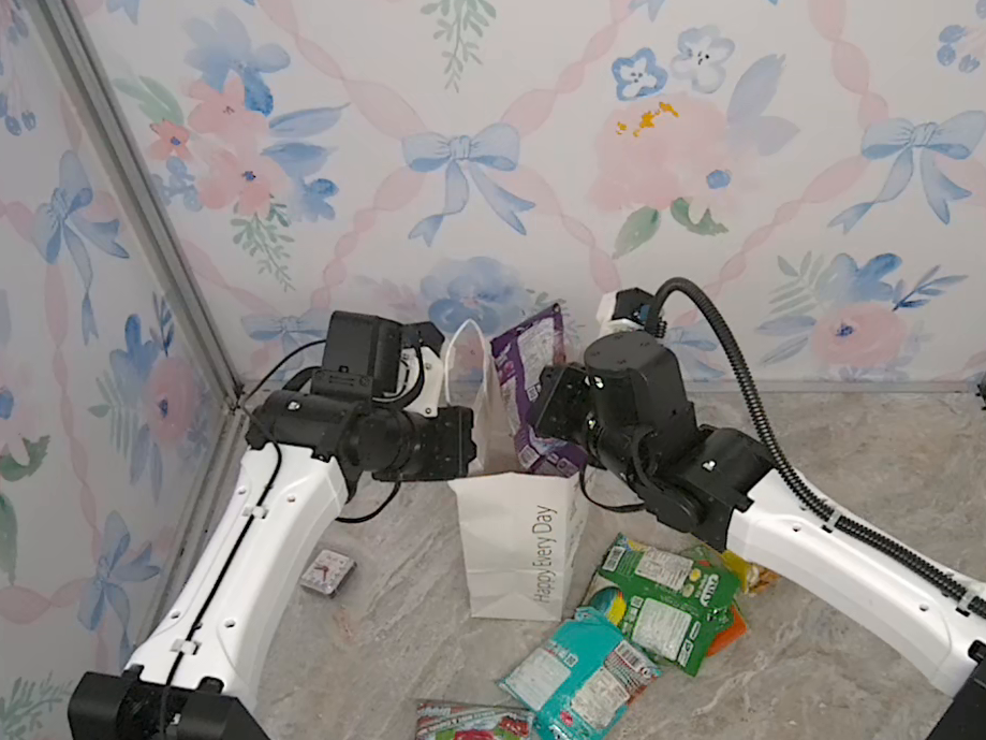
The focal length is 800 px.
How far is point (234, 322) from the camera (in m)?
1.173
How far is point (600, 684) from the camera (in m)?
0.896
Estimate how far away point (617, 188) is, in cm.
101.7
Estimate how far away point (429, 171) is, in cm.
100.0
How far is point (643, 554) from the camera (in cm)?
99.1
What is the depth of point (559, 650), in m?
0.915
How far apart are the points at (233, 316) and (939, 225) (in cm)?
98.5
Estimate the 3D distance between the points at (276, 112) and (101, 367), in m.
0.366
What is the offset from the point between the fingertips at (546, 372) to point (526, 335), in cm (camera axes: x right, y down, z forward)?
-2.2, -4.3, 3.8
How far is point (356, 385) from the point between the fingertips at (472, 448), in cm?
22.1
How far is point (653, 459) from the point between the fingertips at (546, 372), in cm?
22.5
